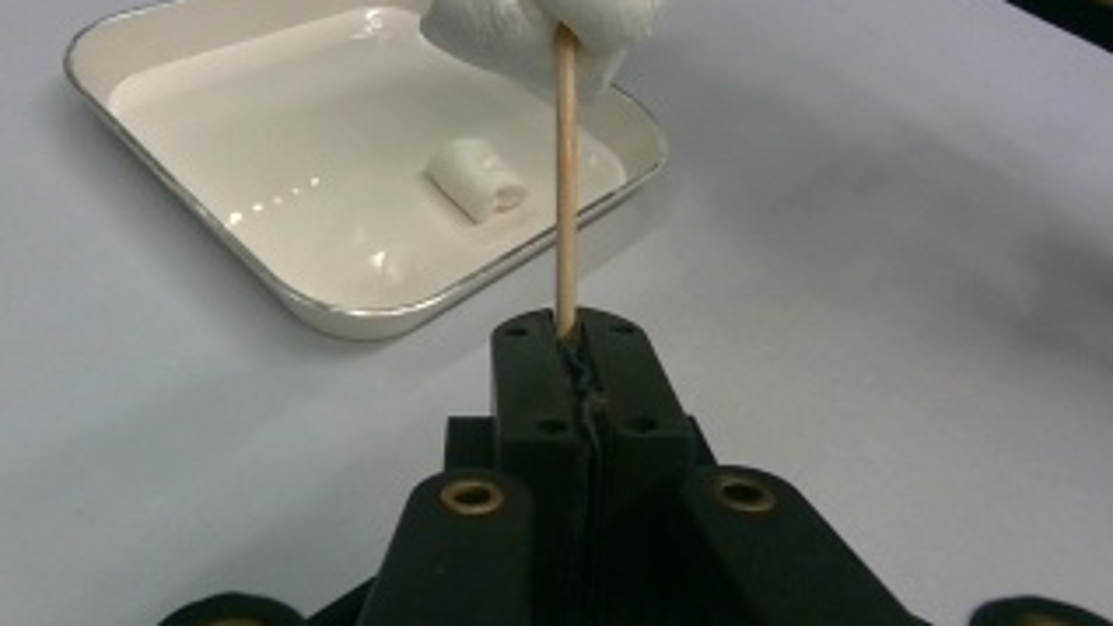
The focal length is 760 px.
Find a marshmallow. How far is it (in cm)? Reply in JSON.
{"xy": [470, 173], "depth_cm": 23.9}
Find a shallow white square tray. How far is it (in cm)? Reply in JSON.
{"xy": [271, 85], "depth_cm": 26.1}
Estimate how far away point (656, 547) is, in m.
0.079
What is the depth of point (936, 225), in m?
0.289
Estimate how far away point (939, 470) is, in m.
0.214
